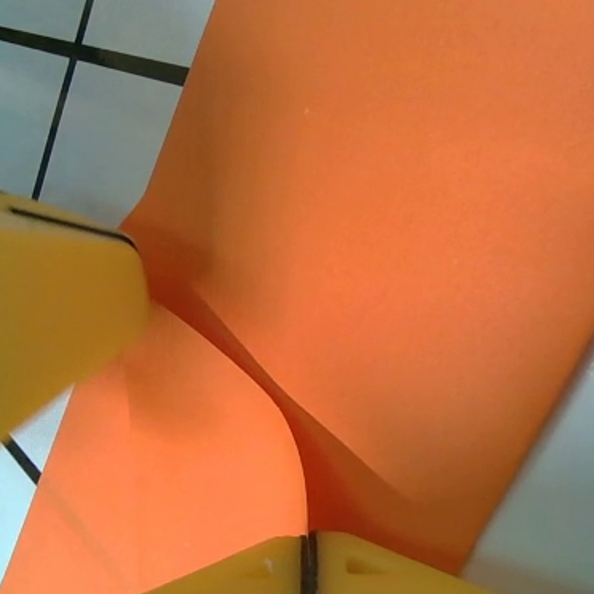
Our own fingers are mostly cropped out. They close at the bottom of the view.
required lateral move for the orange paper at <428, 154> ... right
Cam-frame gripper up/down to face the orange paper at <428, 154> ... up
